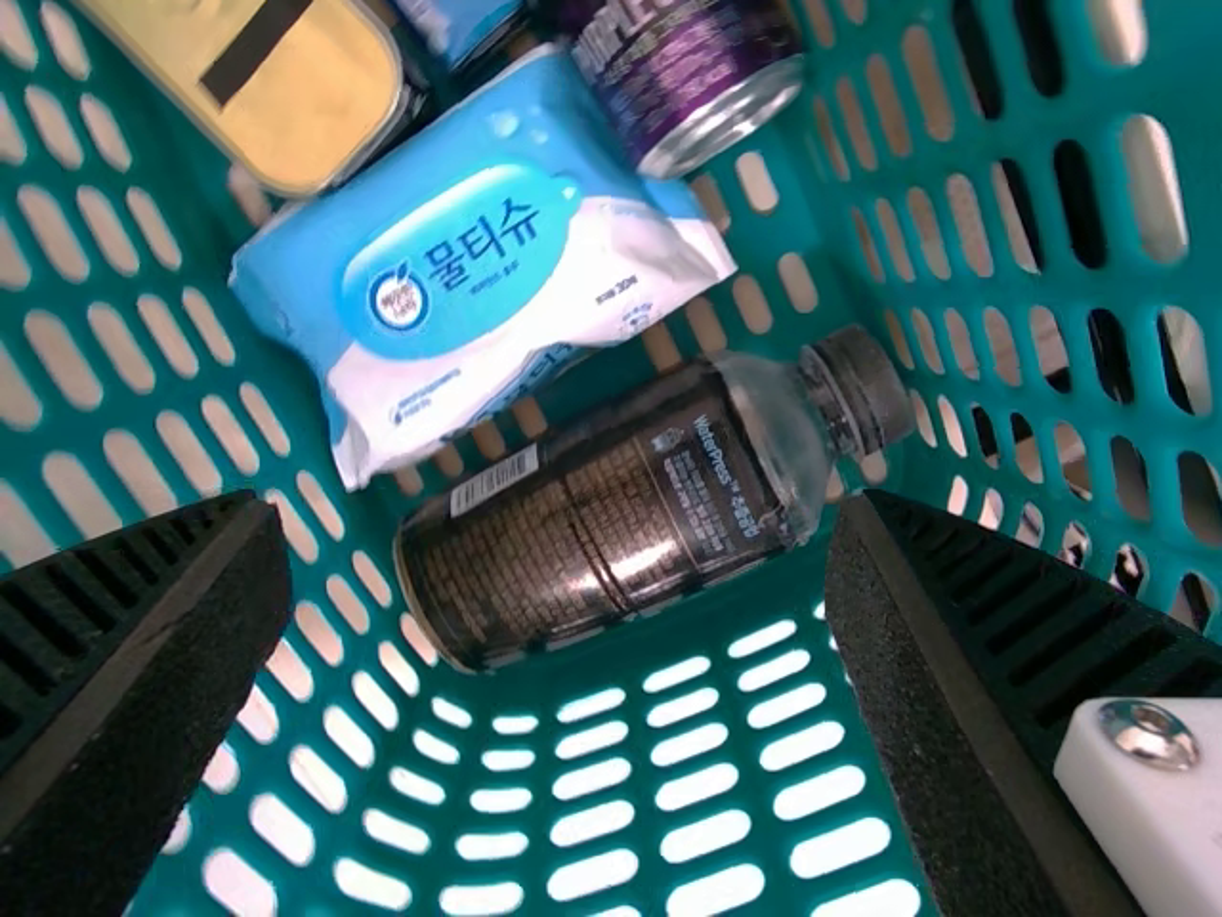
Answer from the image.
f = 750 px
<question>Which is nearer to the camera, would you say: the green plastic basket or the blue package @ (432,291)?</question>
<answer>green plastic basket</answer>
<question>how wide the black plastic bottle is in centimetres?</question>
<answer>6.2</answer>
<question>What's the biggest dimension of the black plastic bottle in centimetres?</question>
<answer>16.2</answer>
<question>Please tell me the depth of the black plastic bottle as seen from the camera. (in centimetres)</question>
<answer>21.2</answer>
